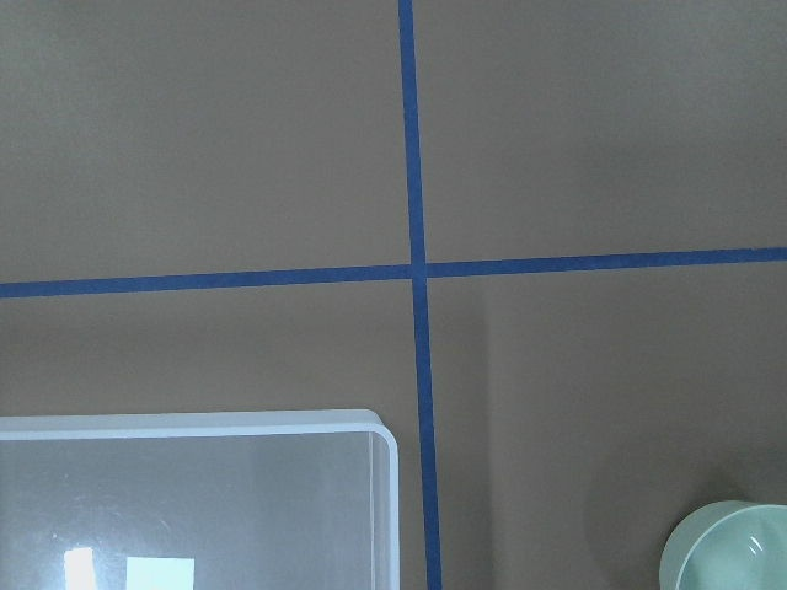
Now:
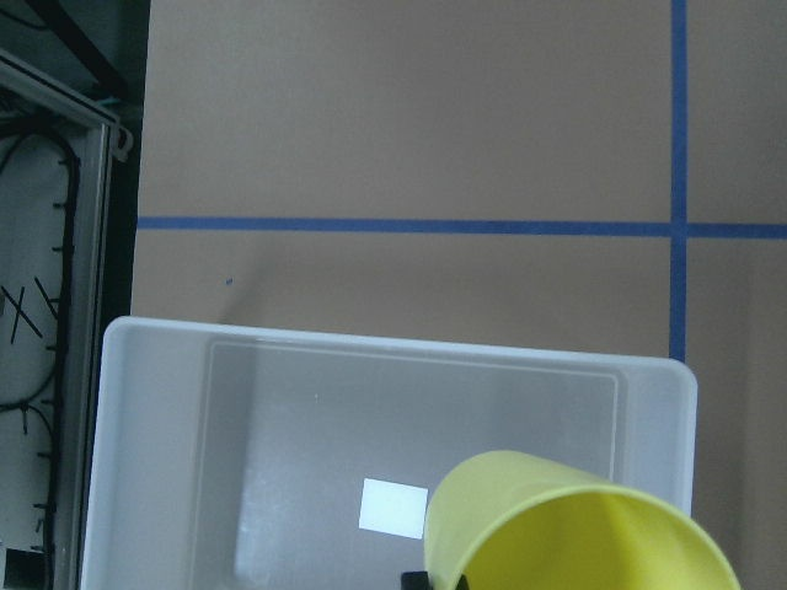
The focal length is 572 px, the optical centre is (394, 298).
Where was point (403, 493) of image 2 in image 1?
[169, 566]
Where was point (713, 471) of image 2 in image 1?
[466, 500]
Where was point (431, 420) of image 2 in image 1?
[191, 486]
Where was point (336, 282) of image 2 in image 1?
[78, 349]
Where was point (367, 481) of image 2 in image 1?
[129, 559]
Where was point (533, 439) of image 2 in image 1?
[296, 492]
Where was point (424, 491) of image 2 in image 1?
[190, 560]
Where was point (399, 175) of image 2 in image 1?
[137, 230]
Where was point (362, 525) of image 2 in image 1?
out of view
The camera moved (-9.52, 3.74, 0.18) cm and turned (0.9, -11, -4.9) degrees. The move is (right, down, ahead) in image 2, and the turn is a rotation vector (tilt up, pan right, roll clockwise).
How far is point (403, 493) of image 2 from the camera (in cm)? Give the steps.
In image 1: (169, 566)
Lens distortion: small
Corrected for the turn = (169, 566) rotated by (-0.9, 11, 4.9) degrees = (266, 547)
Shift in x = 266 - 403 = -137 px
Pixels from centre = 266 - 394 = -128 px
Depth = (focal length * move right - pixels from centre * move ahead) / shift = (572 * (-9.52) - (-128) * 0.18) / (-137) = (-5445.44 - (-23.04)) / (-137) = -5422.4 / (-137) = 39.6 cm
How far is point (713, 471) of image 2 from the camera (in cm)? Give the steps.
In image 1: (466, 500)
Lens distortion: small
Corrected for the turn = (466, 500) rotated by (-0.9, 11, 4.9) degrees = (563, 529)
Shift in x = 563 - 713 = -150 px
Pixels from centre = 563 - 394 = 169 px
Depth = (focal length * move right - pixels from centre * move ahead) / shift = (572 * (-9.52) - 169 * 0.18) / (-150) = (-5445.44 - 30.42) / (-150) = -5475.86 / (-150) = 36.5 cm
